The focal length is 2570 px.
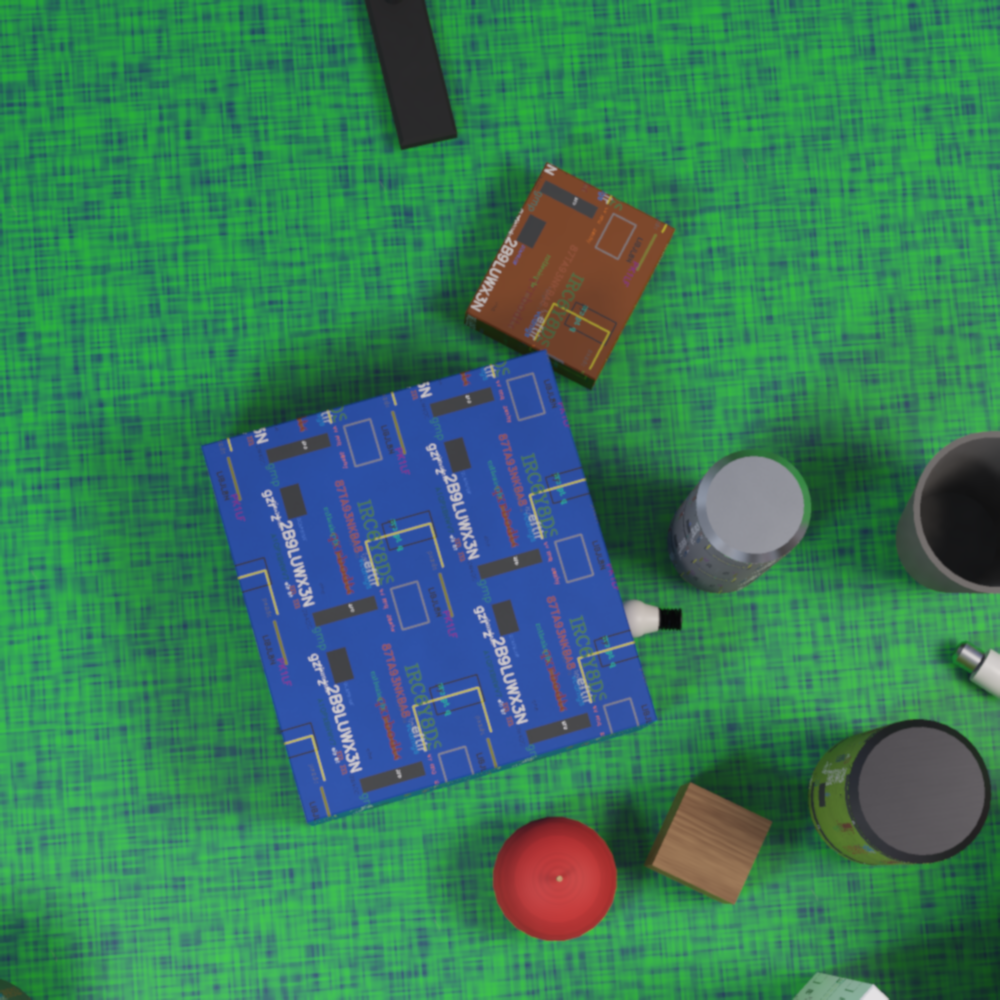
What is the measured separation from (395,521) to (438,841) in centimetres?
17.3

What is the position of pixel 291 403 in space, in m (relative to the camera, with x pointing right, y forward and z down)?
(-0.106, 1.310, -0.049)

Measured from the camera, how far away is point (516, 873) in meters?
1.23

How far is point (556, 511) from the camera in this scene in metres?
1.22

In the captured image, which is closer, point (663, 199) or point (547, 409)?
point (547, 409)

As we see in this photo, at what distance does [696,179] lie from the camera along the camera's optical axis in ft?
4.38

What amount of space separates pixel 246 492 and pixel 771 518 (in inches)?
9.75

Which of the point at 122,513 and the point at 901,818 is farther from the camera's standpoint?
the point at 122,513

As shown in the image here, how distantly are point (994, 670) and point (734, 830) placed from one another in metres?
0.16

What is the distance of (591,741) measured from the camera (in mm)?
1238

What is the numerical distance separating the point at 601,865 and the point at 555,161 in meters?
0.36

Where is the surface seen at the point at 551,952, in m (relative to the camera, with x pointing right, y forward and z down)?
(0.026, 1.275, 0.224)

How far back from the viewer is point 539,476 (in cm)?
122.3

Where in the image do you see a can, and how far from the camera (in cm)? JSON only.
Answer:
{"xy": [900, 794], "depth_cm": 117.1}

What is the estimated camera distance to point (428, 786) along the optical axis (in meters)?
1.20

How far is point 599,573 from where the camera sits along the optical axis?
3.994 feet

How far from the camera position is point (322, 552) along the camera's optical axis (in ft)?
3.98
